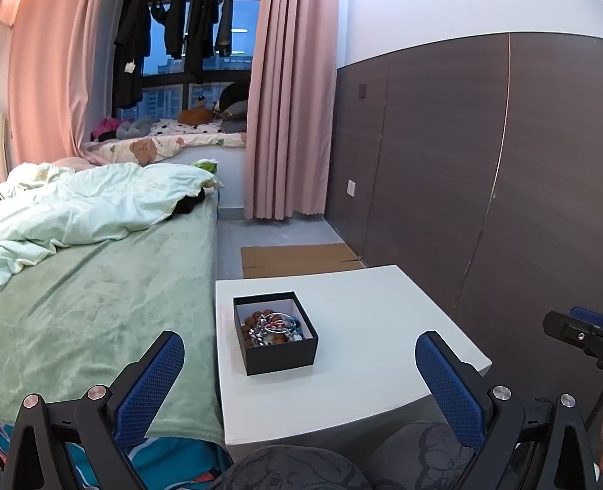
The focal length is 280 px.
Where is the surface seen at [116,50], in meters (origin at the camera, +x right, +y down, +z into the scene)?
(-1.921, -2.065, 1.866)

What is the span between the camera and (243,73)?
240.4 cm

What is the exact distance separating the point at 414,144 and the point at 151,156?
1708 mm

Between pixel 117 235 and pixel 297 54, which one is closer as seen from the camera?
pixel 117 235

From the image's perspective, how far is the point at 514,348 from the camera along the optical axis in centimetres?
61.6

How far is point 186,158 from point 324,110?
104.2 centimetres

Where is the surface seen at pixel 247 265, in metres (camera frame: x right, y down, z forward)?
(-0.301, 0.112, 1.538)

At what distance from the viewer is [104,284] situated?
513 millimetres

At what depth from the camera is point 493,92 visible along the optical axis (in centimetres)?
62.8

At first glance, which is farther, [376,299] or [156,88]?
[156,88]

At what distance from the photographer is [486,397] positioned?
0.062m

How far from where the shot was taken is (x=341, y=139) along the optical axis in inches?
71.95

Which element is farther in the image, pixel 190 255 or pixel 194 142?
pixel 194 142

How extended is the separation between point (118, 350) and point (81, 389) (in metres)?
0.101

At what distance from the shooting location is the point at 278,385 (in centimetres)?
35.8

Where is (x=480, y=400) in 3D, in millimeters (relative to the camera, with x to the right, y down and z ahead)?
(55, 47, 61)

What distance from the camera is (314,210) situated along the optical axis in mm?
2145

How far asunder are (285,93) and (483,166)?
135.8 centimetres

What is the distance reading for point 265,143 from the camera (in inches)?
70.08

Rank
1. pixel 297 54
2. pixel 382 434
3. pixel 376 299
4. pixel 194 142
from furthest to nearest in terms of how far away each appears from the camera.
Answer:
pixel 194 142, pixel 297 54, pixel 376 299, pixel 382 434

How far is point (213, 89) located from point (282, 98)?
128.1cm

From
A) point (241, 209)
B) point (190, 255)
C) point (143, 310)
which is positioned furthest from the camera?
point (241, 209)

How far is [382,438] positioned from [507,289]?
0.611m
